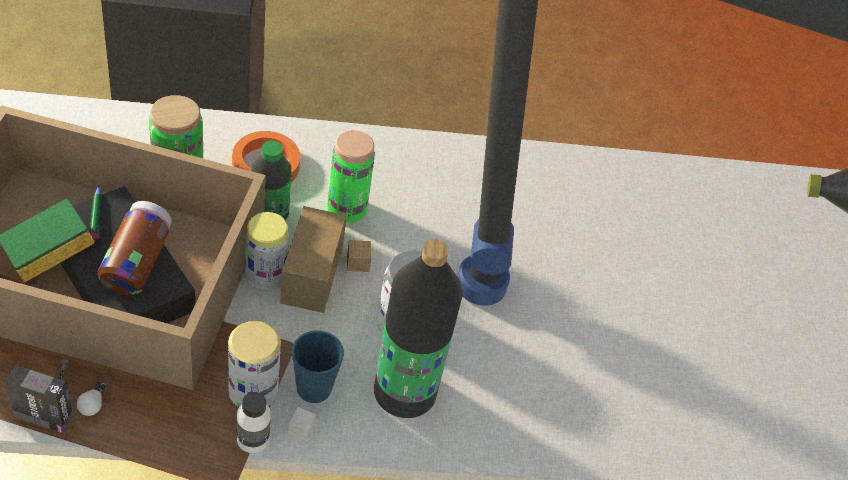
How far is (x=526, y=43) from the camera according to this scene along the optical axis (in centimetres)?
135.3

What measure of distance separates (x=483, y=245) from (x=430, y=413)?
24.5 cm

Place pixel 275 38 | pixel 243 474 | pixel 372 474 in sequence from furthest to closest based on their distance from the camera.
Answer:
1. pixel 275 38
2. pixel 243 474
3. pixel 372 474

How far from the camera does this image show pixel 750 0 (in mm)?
1263

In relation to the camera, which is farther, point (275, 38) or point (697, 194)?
point (275, 38)

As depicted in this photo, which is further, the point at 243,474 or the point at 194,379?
the point at 243,474

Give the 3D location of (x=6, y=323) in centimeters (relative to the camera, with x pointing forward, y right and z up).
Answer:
(154.0, -55.5, -11.1)

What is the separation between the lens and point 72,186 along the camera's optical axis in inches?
68.91

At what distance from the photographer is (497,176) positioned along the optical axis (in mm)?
1519

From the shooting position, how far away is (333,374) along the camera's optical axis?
1.515m

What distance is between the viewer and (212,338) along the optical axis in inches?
62.75

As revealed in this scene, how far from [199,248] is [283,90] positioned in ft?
5.376

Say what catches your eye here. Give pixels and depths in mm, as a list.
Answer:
- marker (95, 214): 1639 mm
- sponge (45, 240): 1567 mm

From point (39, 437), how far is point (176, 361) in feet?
0.643

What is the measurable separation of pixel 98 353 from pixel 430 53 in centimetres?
210.1

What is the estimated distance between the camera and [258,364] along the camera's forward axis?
1.458 m

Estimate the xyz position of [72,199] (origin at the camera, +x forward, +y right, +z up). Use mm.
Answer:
(1734, -527, 61)

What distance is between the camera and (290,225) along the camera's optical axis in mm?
1761
